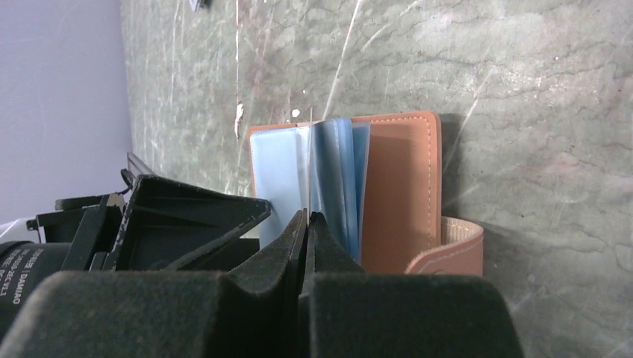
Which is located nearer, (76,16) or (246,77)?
(246,77)

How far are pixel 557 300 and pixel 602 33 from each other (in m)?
0.081

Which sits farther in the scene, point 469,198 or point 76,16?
point 76,16

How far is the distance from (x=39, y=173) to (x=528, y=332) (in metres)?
0.798

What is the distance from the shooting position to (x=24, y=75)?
569mm

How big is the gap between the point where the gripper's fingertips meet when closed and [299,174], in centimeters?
5.0

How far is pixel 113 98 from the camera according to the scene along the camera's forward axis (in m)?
0.661

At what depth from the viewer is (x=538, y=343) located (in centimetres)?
10.9

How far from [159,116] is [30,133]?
32.5 cm

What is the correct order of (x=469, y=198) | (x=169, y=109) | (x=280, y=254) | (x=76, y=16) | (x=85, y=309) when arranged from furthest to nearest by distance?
(x=76, y=16)
(x=169, y=109)
(x=469, y=198)
(x=280, y=254)
(x=85, y=309)

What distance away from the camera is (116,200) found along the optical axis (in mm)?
186

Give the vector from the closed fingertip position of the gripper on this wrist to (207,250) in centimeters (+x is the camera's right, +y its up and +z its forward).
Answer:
(-6.0, -2.3, 3.5)

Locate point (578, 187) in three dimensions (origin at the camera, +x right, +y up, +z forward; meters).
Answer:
(0.077, -0.003, 0.096)

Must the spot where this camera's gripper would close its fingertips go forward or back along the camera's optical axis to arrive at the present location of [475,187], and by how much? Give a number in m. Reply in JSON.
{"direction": "back", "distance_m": 0.029}

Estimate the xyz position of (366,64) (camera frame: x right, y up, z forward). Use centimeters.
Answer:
(2.1, 5.4, 15.4)

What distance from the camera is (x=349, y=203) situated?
0.464ft

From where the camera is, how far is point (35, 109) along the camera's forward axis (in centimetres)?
58.9

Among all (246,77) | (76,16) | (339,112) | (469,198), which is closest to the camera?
(469,198)

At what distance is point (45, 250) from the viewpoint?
16.9 centimetres

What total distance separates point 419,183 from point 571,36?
2.63 inches

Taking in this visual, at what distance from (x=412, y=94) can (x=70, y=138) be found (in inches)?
28.76

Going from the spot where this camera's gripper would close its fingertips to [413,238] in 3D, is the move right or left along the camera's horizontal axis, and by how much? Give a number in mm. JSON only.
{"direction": "right", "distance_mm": 45}

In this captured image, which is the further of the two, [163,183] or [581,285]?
[163,183]

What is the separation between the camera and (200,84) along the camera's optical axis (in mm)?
327

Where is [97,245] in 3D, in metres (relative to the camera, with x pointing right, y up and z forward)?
(-0.117, -0.036, 0.167)

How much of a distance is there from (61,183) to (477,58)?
0.783 meters

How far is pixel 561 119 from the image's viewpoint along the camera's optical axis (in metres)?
0.097
